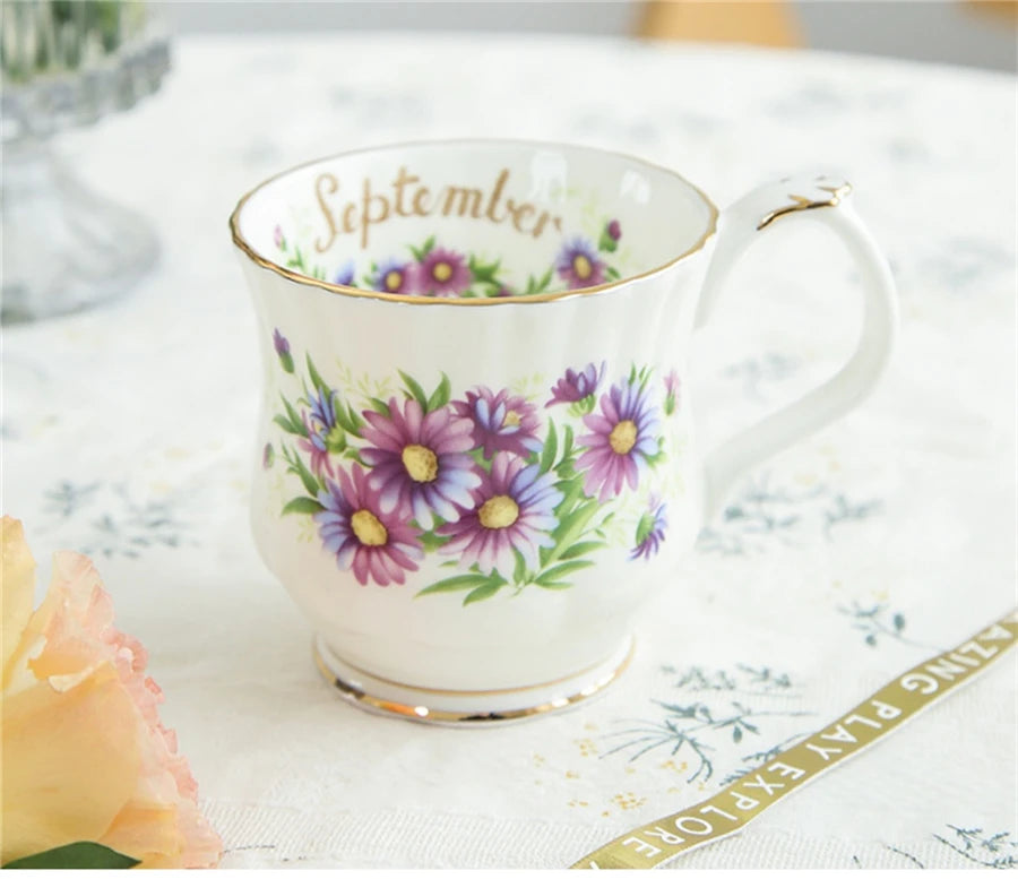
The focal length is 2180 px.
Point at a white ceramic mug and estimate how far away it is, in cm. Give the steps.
Position in the image: (501, 407)
Edge pixels: (334, 679), (646, 163)
Size in the image = √((646 - 334)² + (679 - 163)²) = 603 px
Actual size ≈ 10.1 cm
Distance = focal length · actual size / size in the image = 2180 · 10.1 / 603 = 36.5 cm
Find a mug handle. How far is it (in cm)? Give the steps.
Position in the image: (869, 346)
Edge pixels: (713, 516), (825, 177)
Size in the image = √((825 - 713)² + (516 - 177)²) = 357 px
Actual size ≈ 6.2 cm
Distance = focal length · actual size / size in the image = 2180 · 6.2 / 357 = 37.9 cm
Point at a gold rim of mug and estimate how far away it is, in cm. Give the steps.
Position in the image: (464, 301)
Edge pixels: (233, 237), (715, 223)
Size in the image = √((715 - 233)² + (237 - 223)²) = 482 px
Actual size ≈ 7.9 cm
Distance = focal length · actual size / size in the image = 2180 · 7.9 / 482 = 35.7 cm
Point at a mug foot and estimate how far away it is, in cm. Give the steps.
Position in the image: (466, 700)
Edge pixels: (319, 671), (613, 680)
Size in the image = √((613 - 319)² + (680 - 671)²) = 294 px
Actual size ≈ 5.0 cm
Distance = focal length · actual size / size in the image = 2180 · 5.0 / 294 = 37.1 cm
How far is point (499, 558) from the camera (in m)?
0.358
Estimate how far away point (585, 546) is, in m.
0.362
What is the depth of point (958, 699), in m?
0.375
